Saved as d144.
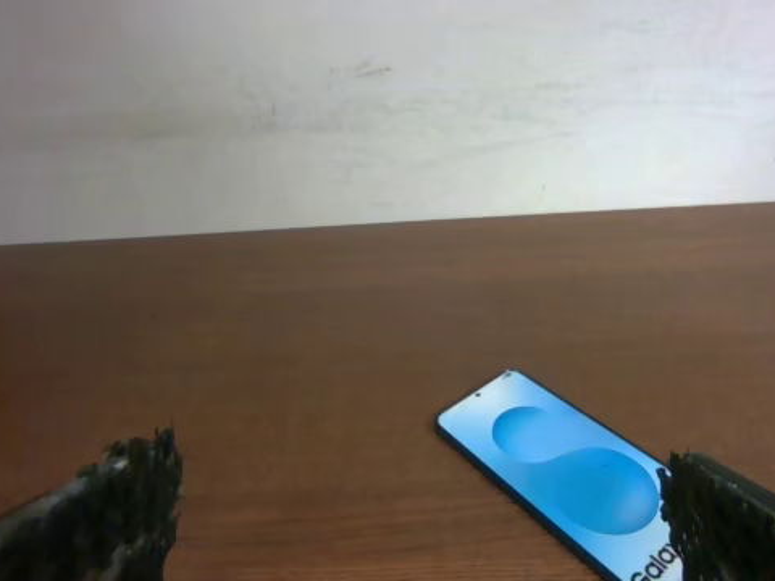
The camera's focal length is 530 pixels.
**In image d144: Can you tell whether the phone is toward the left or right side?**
Right

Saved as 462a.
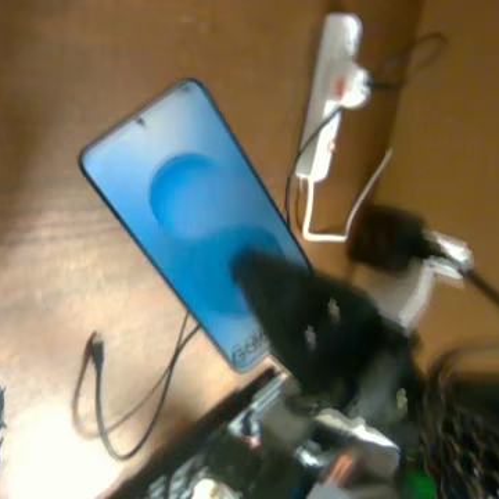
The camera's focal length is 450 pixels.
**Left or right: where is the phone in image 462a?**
Left

